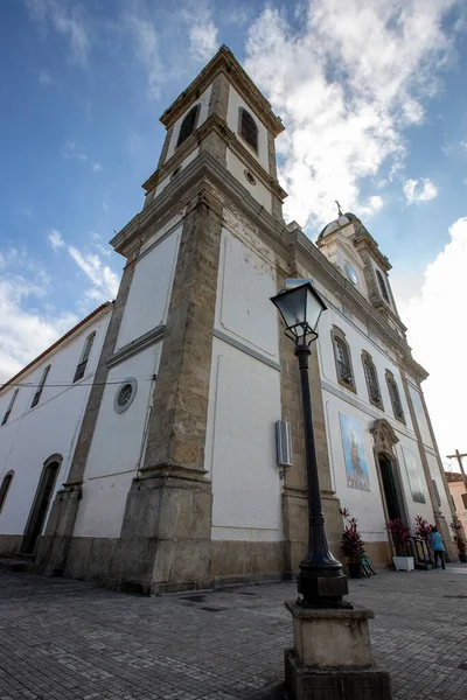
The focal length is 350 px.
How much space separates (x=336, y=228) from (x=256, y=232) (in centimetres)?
1436

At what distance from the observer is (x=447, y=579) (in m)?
7.25

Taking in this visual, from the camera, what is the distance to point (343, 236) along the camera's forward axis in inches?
798

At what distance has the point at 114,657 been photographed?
221cm

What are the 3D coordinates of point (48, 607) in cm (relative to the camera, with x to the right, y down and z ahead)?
(-185, 258, 355)

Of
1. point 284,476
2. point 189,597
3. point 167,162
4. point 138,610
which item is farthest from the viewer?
point 167,162

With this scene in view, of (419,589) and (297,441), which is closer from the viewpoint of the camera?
(419,589)

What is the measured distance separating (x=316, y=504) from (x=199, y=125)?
13.6m

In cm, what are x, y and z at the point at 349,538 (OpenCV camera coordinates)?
(258, 419, 787)

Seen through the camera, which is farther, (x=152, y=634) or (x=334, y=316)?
(x=334, y=316)

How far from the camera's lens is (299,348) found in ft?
10.4

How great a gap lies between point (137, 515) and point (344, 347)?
9766 mm

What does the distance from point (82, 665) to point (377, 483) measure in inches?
420

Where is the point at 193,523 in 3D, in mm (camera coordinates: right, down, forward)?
(-573, 2467, 5043)

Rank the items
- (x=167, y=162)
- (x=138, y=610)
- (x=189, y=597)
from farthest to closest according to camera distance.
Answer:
(x=167, y=162) > (x=189, y=597) > (x=138, y=610)

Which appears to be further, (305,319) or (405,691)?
(305,319)

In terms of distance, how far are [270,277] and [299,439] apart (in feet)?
15.0

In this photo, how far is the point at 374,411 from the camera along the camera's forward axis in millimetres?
12758

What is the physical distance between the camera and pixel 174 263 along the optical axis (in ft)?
27.2

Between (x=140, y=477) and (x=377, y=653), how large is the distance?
154 inches

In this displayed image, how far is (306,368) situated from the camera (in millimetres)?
3016

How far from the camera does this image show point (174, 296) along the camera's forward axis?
746 centimetres

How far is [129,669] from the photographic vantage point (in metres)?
2.05
